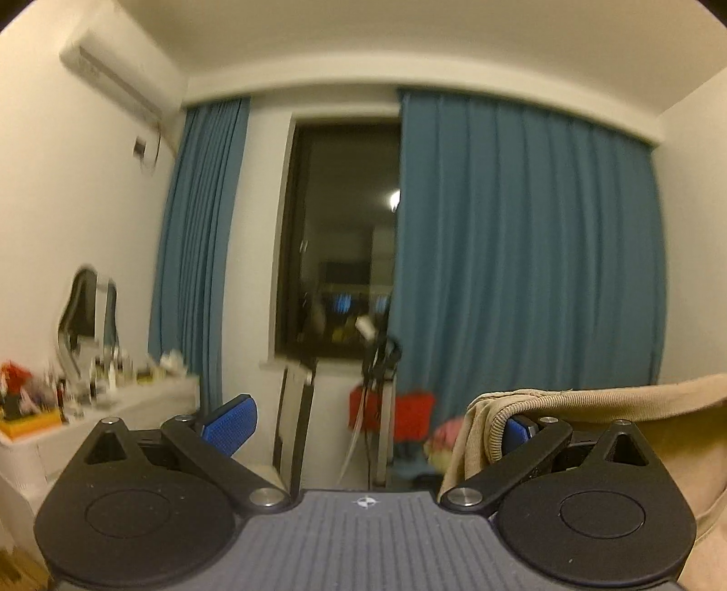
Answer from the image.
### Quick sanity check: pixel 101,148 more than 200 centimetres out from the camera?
nope

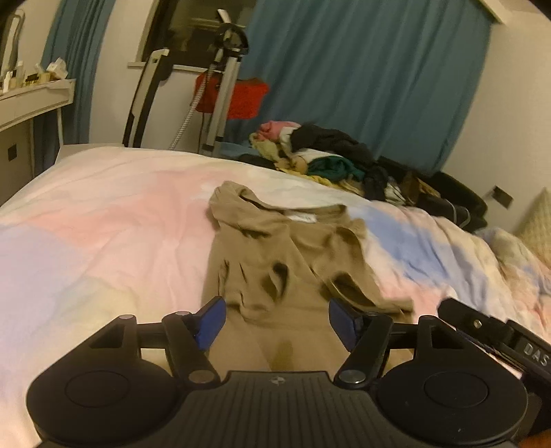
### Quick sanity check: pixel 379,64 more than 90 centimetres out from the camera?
yep

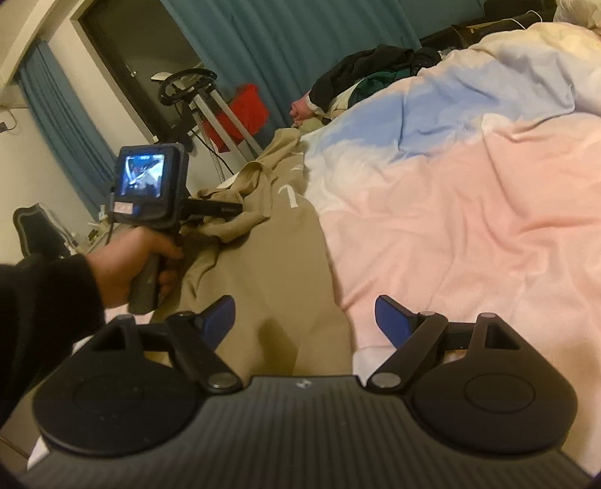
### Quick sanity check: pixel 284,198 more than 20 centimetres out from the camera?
yep

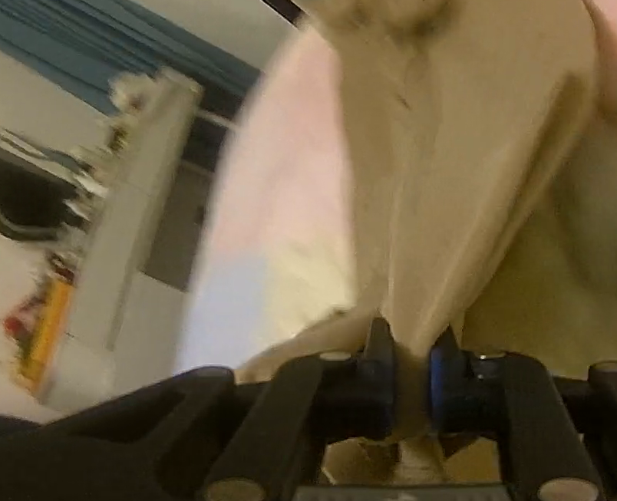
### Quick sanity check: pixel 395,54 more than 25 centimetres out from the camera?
yep

